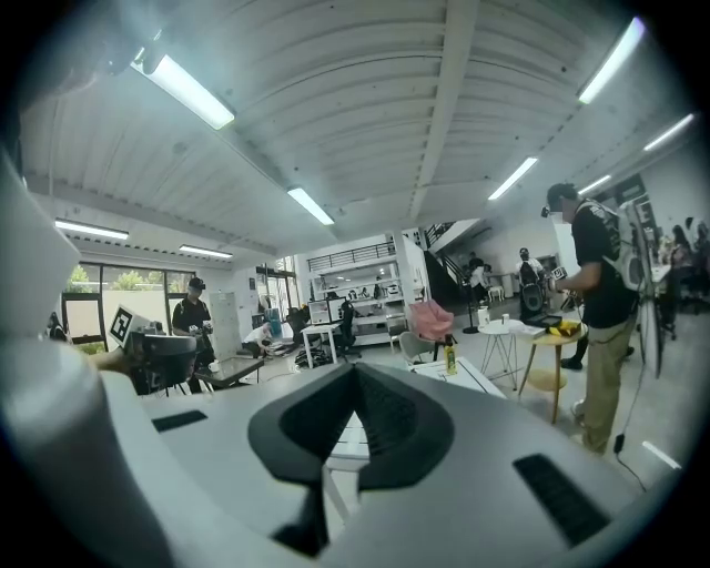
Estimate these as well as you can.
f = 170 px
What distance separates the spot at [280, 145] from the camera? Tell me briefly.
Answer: Around 1.40 meters.
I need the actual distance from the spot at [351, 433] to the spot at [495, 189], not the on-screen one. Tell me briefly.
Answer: About 3.47 meters.
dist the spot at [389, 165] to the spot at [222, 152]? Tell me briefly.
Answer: approx 2.05 meters
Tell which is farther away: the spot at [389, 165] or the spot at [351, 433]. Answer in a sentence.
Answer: I think the spot at [389, 165].
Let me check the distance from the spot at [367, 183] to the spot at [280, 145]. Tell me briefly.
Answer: Best guess: 1.41 meters.
